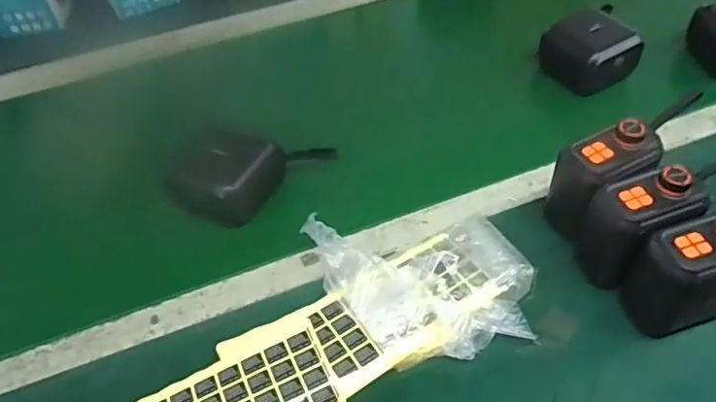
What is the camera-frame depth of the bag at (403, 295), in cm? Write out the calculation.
Edges: (323, 282), (531, 288)
Real size parallel to the image plane ≈ 18.0 cm
Size in pixels = sqrt((531 - 323)^2 + (288 - 282)^2) = 208 px
Focal length ≈ 570 px
Depth = focal length * real size / size in pixels = 570 * 18.0 / 208 = 49.3 cm
